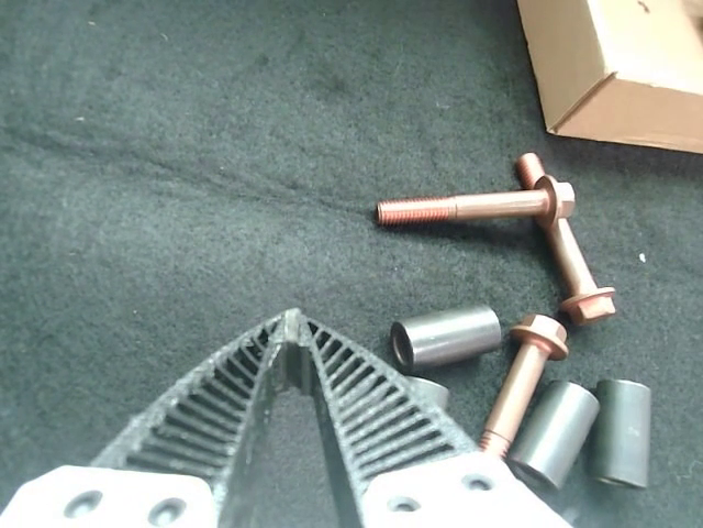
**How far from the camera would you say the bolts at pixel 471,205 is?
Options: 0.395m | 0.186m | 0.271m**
0.186m

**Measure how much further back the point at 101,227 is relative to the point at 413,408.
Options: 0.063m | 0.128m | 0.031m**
0.063m

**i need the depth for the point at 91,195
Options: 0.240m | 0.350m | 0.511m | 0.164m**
0.164m

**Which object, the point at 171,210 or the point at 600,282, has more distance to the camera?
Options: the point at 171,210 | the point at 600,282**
the point at 600,282

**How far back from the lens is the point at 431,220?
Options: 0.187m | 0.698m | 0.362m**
0.187m

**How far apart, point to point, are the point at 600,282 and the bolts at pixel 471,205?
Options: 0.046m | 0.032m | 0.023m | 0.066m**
0.066m

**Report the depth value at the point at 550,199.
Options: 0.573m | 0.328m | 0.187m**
0.187m

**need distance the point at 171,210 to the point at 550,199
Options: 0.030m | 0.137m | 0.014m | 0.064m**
0.137m

